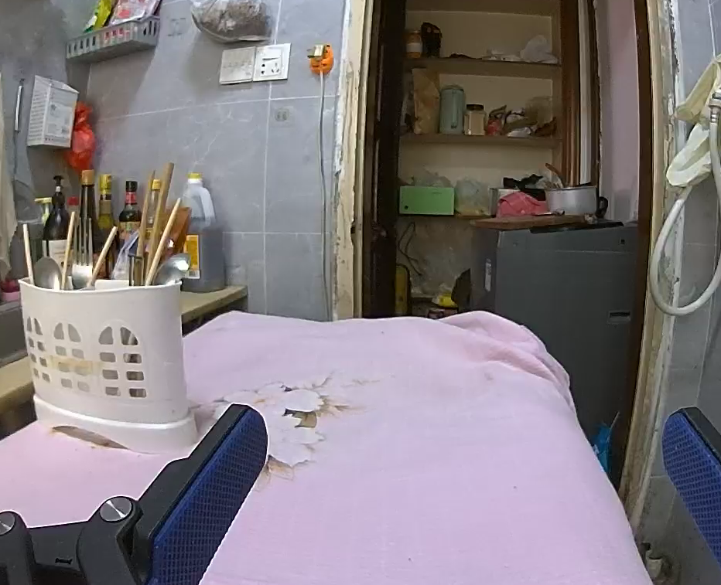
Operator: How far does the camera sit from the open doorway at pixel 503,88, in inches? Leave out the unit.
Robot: 84.2
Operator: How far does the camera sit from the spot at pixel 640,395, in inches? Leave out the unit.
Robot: 39.2
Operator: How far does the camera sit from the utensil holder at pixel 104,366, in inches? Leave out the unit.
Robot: 13.3
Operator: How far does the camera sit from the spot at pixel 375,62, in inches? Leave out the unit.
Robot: 43.5
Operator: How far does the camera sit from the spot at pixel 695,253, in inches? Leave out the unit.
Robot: 33.9
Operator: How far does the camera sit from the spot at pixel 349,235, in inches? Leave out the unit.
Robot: 40.5
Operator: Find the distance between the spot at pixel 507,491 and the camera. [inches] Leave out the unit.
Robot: 11.0
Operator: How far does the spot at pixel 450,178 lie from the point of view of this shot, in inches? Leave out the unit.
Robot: 88.2
